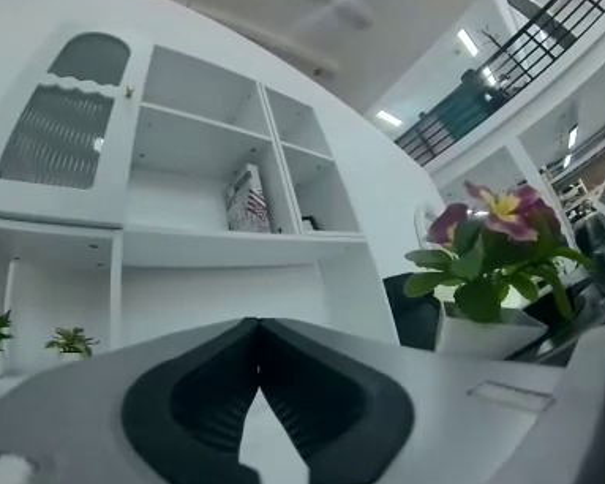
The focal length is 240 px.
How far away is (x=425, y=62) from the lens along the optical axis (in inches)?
152.17

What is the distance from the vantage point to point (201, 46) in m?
1.04

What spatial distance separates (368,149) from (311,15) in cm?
387.1

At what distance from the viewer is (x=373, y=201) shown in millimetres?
1384

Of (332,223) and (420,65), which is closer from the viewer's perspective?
(332,223)

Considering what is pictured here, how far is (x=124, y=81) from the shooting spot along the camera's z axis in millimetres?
372

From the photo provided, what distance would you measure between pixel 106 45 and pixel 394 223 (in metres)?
1.56

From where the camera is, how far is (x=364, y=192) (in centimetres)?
136.2

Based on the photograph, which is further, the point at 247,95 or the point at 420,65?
the point at 420,65

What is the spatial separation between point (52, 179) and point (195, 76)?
2.026ft

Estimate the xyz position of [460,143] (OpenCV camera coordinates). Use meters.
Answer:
(2.531, -1.431, 3.329)

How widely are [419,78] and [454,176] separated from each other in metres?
2.30

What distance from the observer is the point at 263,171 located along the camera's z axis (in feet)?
2.25

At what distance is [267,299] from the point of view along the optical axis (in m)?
0.78

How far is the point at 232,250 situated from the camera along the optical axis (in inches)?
21.43

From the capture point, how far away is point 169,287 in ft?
1.92

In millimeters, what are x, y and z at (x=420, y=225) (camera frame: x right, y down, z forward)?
(818, -97, 1621)

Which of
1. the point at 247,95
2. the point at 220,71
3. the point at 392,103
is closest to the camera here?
the point at 220,71

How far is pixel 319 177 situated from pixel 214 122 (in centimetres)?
48.0

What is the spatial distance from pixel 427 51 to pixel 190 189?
5502mm

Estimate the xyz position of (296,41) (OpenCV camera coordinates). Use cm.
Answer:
(4.6, -393.1, 377.7)

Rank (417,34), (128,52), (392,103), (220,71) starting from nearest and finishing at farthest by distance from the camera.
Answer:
(128,52)
(220,71)
(417,34)
(392,103)
